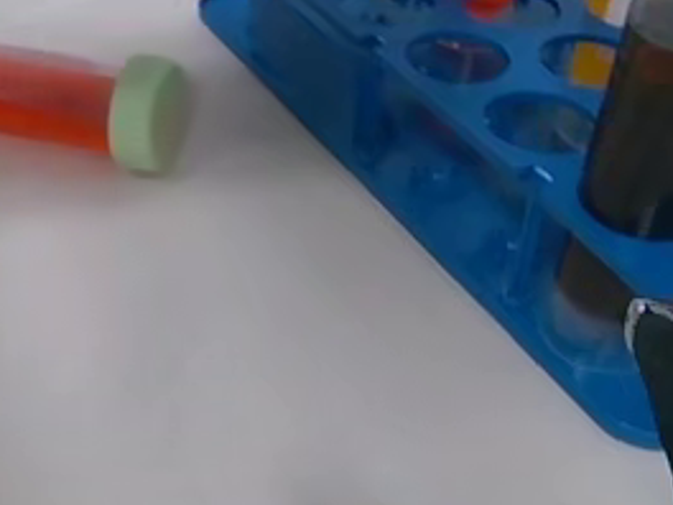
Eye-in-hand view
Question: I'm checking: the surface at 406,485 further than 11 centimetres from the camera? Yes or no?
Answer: yes

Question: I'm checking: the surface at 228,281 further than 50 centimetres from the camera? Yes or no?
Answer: no

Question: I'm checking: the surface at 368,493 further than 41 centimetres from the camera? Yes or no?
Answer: no

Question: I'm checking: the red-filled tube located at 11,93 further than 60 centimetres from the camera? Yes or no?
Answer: no

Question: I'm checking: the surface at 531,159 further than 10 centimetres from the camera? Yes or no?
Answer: yes

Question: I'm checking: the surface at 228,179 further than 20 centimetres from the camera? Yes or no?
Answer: yes

